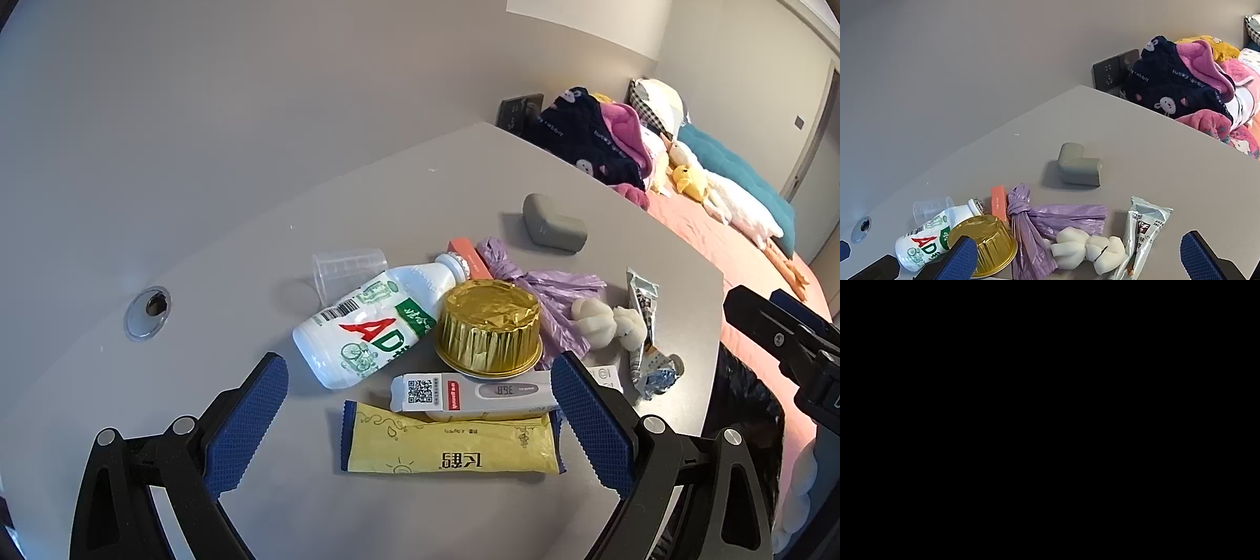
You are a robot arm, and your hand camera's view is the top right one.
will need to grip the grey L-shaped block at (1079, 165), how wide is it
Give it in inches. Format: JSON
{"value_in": 2.3}
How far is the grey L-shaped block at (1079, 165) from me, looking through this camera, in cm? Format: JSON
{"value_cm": 32.0}
